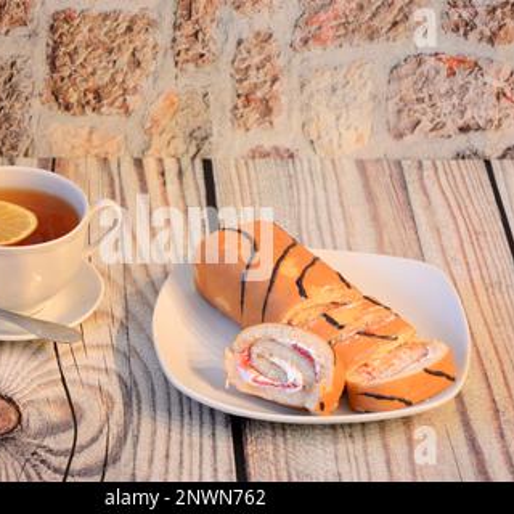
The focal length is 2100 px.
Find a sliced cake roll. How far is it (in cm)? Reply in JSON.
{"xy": [317, 312], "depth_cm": 129.9}
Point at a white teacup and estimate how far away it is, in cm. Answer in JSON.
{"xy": [18, 262], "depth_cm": 128.5}
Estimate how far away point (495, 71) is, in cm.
150.2
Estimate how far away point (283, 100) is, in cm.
149.8
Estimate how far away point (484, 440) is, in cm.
128.2
